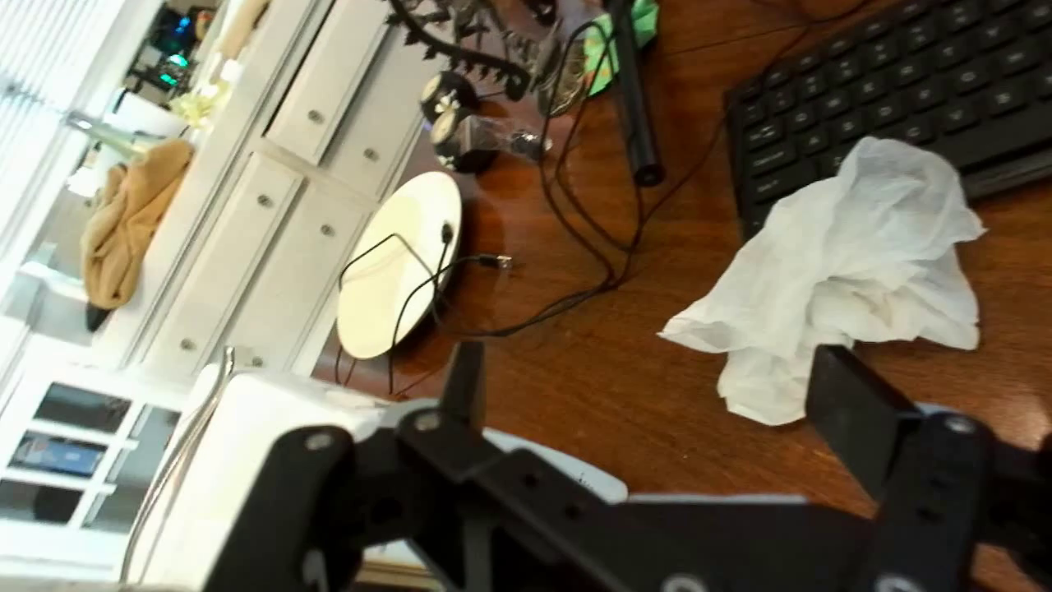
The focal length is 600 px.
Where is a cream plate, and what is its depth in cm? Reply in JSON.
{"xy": [386, 270], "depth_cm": 68.3}
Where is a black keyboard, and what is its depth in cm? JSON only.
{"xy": [888, 107], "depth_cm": 32.6}
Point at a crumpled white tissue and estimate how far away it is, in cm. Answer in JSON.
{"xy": [855, 264], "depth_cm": 29.3}
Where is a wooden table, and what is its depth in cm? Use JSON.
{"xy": [588, 386], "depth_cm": 42.9}
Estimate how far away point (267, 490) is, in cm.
9.5
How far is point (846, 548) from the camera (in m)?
0.086
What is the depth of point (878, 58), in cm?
33.9
